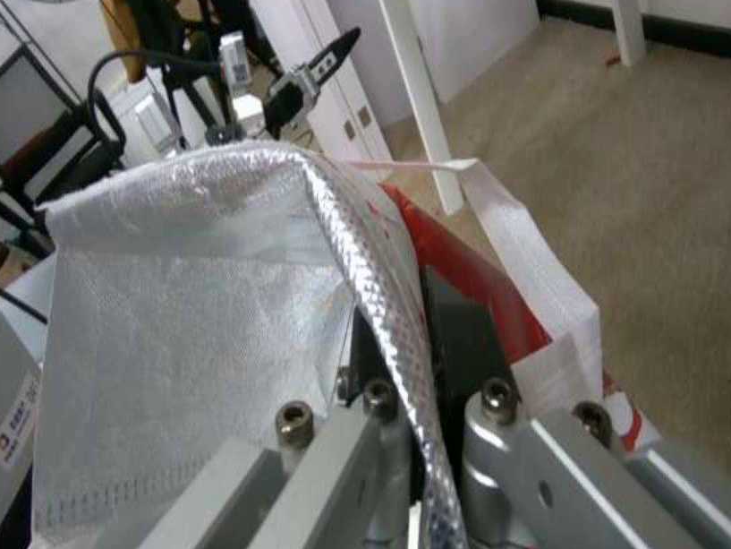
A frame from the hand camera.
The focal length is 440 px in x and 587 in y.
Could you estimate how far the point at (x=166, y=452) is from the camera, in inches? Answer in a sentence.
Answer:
Relative to the camera, the point at (x=166, y=452) sits at a depth of 7.2 in.
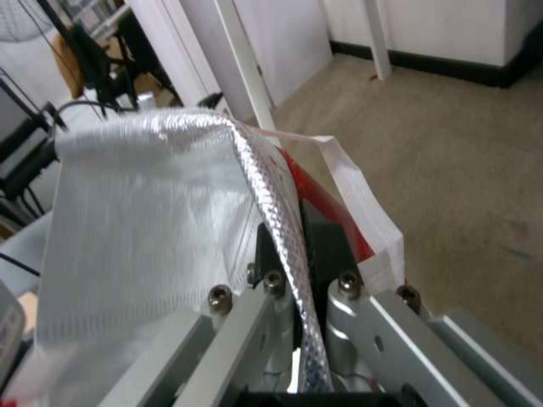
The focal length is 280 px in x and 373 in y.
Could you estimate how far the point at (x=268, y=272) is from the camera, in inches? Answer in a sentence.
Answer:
Relative to the camera, the point at (x=268, y=272) sits at a depth of 3.8 in.
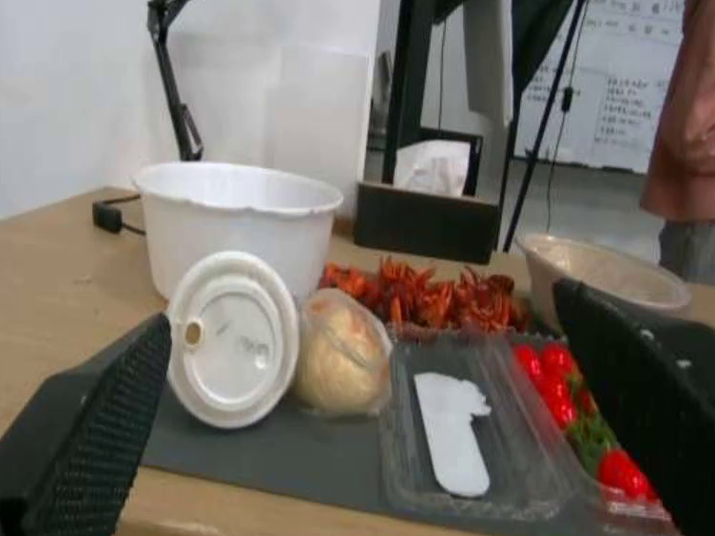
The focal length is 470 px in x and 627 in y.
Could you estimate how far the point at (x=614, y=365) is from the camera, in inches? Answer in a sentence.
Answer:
Relative to the camera, the point at (x=614, y=365) sits at a depth of 4.0 in.
